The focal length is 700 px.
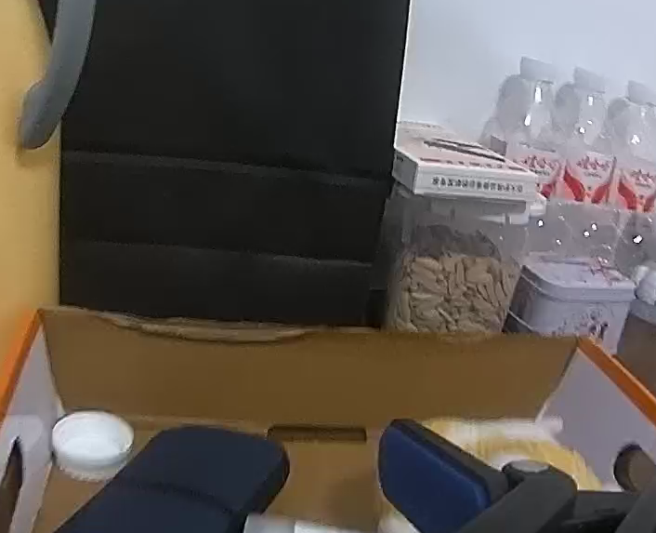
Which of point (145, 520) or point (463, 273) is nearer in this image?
point (145, 520)

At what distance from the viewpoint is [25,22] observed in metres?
0.30

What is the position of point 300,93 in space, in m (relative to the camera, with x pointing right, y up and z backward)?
(-0.016, 0.116, -0.461)

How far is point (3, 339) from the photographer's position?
0.33m

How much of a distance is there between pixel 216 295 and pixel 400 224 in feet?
0.47

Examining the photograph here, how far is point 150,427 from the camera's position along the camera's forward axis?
37.3cm

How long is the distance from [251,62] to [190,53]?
4.2 centimetres

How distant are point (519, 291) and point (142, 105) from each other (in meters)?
0.34

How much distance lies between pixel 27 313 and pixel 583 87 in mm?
522

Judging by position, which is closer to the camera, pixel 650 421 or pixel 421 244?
pixel 650 421

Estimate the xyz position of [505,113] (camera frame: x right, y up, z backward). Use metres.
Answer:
(0.166, 0.136, -0.614)

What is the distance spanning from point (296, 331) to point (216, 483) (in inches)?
4.15

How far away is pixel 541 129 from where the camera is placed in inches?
24.02

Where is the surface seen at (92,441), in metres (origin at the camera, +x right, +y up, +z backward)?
(-0.116, -0.089, -0.328)

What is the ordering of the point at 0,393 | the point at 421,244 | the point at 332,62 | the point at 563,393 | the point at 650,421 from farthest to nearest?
the point at 421,244 → the point at 332,62 → the point at 563,393 → the point at 650,421 → the point at 0,393

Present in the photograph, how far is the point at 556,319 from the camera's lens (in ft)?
1.80

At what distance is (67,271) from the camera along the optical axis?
1.523ft

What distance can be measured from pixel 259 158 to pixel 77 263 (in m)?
0.15

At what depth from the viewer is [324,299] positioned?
0.51 meters

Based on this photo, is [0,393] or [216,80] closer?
[0,393]

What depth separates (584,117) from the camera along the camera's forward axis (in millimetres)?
620

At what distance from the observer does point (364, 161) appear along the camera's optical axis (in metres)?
0.48

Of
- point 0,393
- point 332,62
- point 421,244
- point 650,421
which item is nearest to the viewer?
point 0,393
